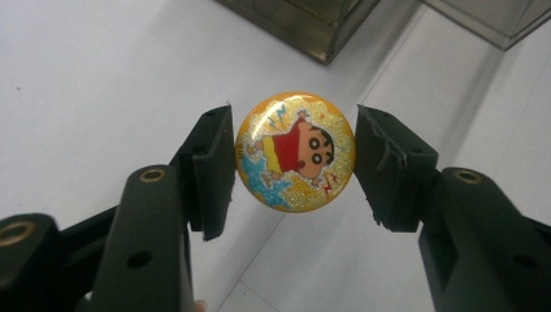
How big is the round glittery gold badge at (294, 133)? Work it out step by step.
Physical span ≈ 4.0 cm
Edge pixels: (294, 92), (294, 211)
Span in pixels = 211 - 92 = 119 px
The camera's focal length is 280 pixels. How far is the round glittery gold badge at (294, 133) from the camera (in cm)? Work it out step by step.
Distance from the camera = focal length × physical span / span in pixels = 280 × 4.0 / 119 = 9.4 cm
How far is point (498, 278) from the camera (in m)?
0.05
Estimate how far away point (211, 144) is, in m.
0.08
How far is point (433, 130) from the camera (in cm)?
18.1
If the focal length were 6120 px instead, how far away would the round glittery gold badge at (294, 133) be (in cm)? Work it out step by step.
Distance from the camera = focal length × physical span / span in pixels = 6120 × 4.0 / 119 = 205.7 cm
